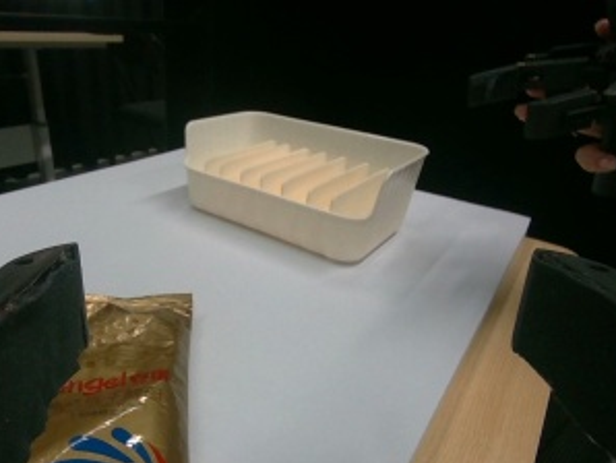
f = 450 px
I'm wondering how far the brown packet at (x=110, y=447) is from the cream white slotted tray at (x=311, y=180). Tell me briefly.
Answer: It's about 325 millimetres.
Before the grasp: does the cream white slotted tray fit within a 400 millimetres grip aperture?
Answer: Yes.
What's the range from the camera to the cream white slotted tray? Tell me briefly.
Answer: Depth: 455 millimetres.
